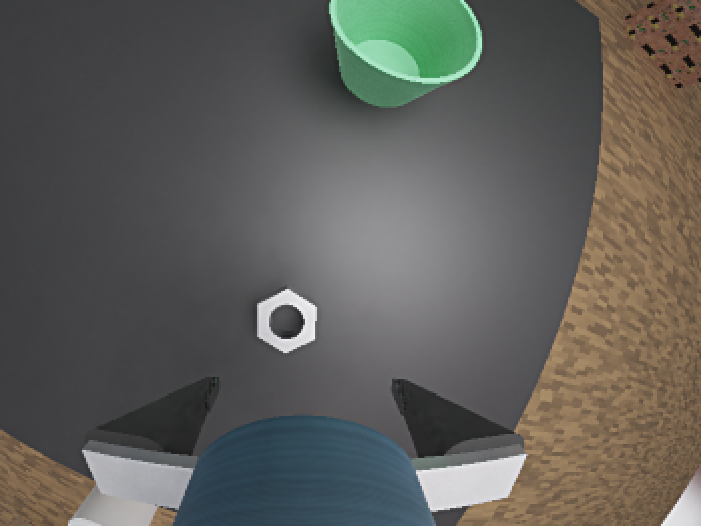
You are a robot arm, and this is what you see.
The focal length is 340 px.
Relative to the end effector, the nut falls on the left.
The lateral move that lines the hand up with the point at [211, 278] is 6.8 centimeters left.
The lateral offset of the cup from the gripper fingertips is 7.0 centimeters right.
For the fingers to line up with the point at [109, 410], the hand should shift 17.9 centimeters left.
Measured along the approach axis, the fingertips are short of the nut by 9.5 centimeters.
The axial distance from the jaws to the cup is 11.1 centimeters.
The forward distance from the fingertips along the gripper's axis to the point at [109, 410] is 9.9 centimeters.
